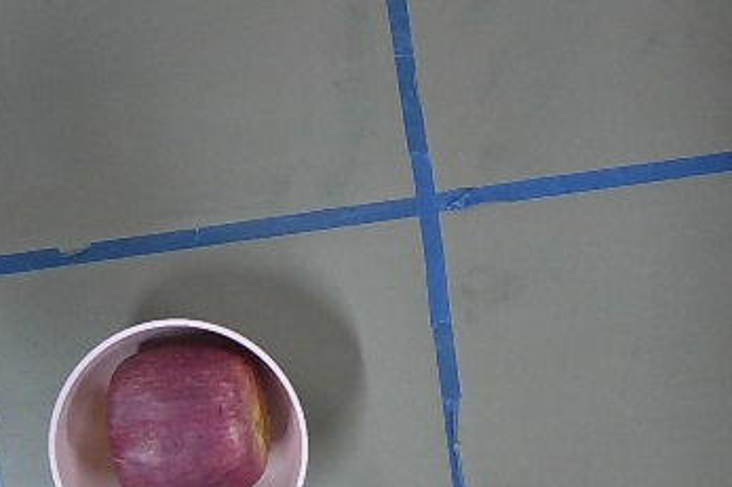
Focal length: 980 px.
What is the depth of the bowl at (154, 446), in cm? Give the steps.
True size ~ 12.5 cm
Edges: (49, 446), (306, 446)
Apparent size = 306 - 49 = 257 px
Depth = focal length * true size / apparent size = 980 * 12.5 / 257 = 47.7 cm
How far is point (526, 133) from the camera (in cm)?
50.1
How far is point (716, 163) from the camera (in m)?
0.502
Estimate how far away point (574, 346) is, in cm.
50.9
